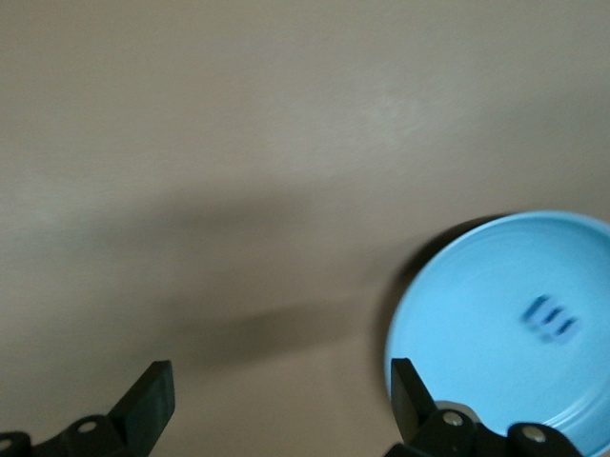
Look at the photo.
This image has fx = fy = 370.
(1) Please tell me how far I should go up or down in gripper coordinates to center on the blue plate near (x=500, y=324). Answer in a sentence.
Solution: For the arm to point straight at the blue plate near (x=500, y=324), its up/down shift in the end effector's frame is 21 millimetres down.
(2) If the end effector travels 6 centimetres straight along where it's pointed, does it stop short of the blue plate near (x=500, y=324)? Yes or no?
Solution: Yes.
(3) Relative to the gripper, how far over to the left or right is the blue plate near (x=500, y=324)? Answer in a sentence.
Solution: Compared with the fingertips, the blue plate near (x=500, y=324) sits off to the side by 153 millimetres right.
